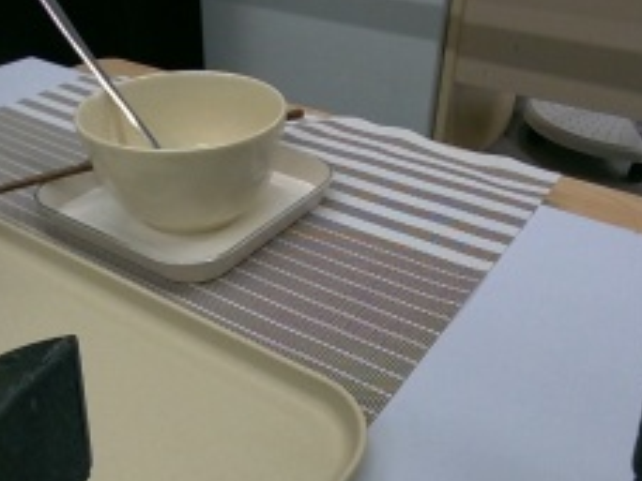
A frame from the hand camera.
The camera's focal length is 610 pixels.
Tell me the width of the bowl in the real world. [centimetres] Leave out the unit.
9.9
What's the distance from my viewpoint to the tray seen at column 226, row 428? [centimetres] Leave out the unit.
25.4
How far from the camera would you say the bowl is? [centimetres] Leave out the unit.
32.7
